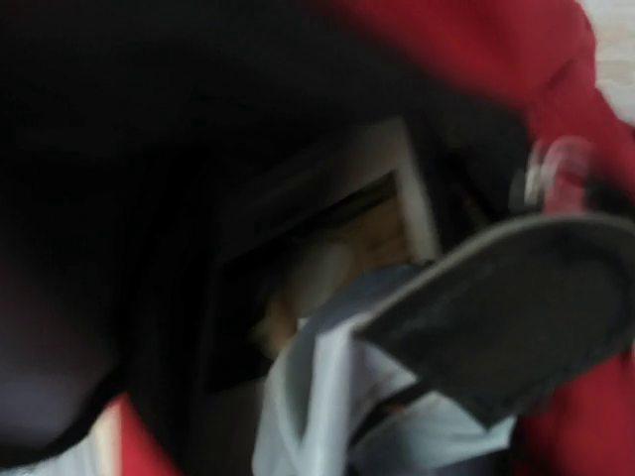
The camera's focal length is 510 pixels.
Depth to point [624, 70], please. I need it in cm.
about 34.4 centimeters
